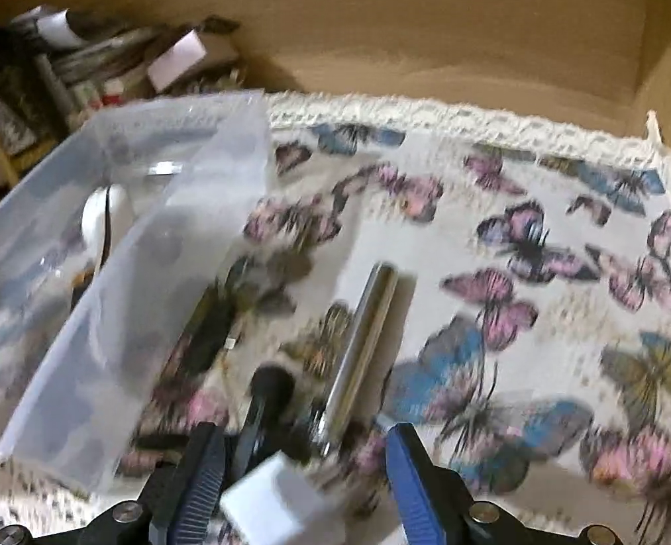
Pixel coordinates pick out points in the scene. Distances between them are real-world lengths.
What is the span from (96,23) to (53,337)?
39.1cm

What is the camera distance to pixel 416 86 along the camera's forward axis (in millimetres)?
400

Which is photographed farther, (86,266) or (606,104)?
(606,104)

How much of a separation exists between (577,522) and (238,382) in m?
0.166

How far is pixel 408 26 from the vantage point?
0.356 meters

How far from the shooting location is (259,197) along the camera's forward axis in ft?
0.958

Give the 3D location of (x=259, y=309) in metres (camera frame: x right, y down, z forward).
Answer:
(-0.041, 0.020, 0.218)

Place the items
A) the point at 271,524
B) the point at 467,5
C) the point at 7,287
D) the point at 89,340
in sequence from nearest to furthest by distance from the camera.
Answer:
the point at 271,524 → the point at 89,340 → the point at 7,287 → the point at 467,5

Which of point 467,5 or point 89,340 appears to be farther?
point 467,5

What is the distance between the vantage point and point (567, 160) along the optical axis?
11.97 inches

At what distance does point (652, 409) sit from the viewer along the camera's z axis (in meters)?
0.147

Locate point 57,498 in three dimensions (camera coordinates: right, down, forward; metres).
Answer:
(-0.135, 0.105, 0.141)

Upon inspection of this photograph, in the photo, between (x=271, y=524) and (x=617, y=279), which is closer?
(x=271, y=524)

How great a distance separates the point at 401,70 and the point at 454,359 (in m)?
0.329

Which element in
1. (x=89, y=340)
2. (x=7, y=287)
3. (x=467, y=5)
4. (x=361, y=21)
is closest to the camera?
(x=89, y=340)

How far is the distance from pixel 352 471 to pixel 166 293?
124mm

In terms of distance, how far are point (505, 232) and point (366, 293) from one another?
0.108 m

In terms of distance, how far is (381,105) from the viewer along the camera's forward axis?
348 mm

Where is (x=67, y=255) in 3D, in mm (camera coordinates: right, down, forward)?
(-212, -21, 276)

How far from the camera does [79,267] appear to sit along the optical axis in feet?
0.864

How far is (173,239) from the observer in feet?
0.629

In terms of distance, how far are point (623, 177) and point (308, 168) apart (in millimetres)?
269

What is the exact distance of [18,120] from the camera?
30.5cm
